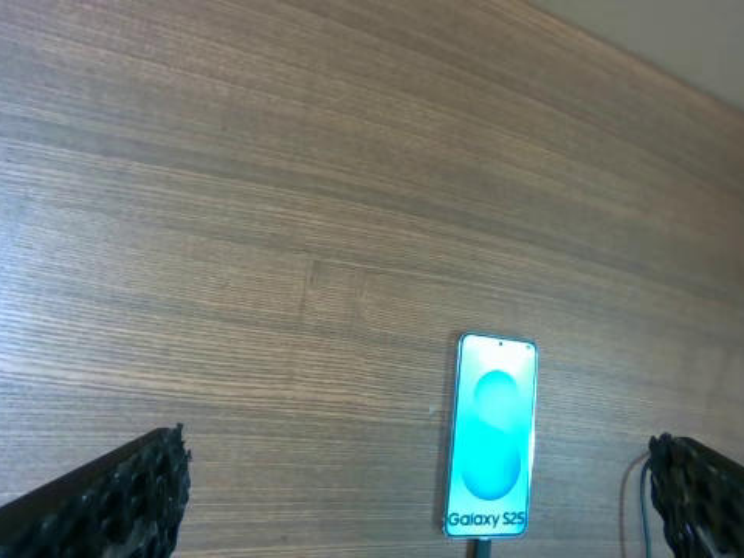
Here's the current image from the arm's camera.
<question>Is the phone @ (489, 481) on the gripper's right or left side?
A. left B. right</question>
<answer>B. right</answer>
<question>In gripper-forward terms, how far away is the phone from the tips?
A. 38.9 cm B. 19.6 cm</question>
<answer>B. 19.6 cm</answer>
